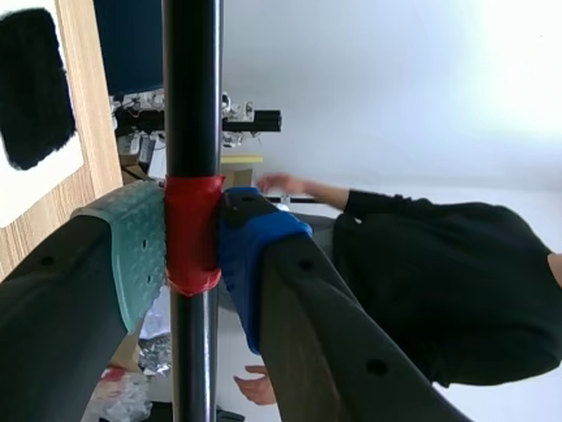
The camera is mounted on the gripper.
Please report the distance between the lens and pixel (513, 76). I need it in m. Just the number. 1.75
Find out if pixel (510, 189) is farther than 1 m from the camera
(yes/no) Yes
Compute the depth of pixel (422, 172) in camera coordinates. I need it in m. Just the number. 2.23
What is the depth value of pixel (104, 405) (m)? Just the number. 2.18
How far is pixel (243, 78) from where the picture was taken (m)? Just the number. 1.76
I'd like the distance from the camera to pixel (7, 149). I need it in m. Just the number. 0.31
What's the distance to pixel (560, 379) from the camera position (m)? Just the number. 2.23
